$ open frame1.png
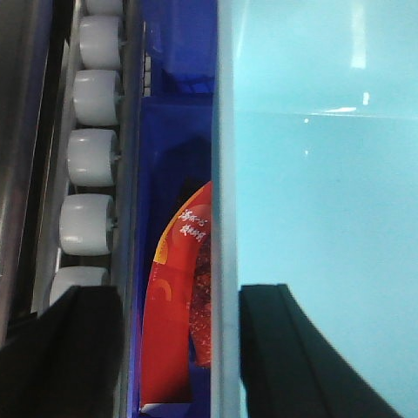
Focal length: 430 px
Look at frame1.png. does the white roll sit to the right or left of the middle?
left
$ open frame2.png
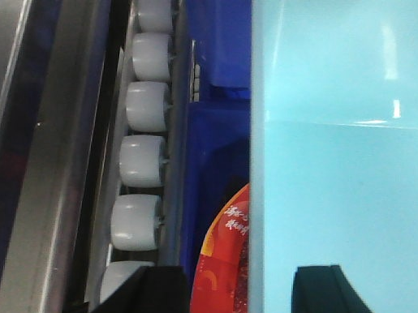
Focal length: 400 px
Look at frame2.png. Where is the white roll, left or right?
left
